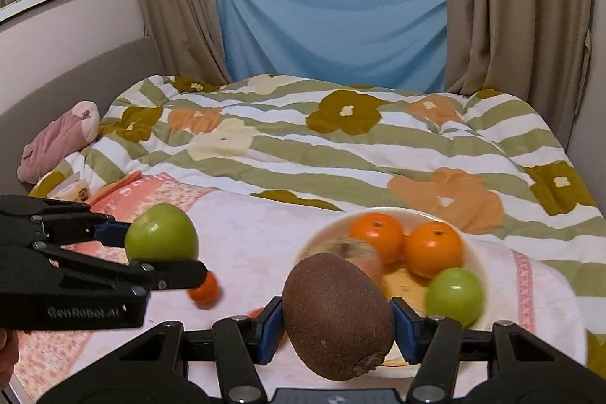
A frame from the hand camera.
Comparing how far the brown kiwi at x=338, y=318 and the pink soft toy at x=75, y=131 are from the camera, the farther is the pink soft toy.
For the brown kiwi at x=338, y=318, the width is 4.3 centimeters.
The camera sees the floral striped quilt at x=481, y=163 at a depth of 74.7 centimeters.
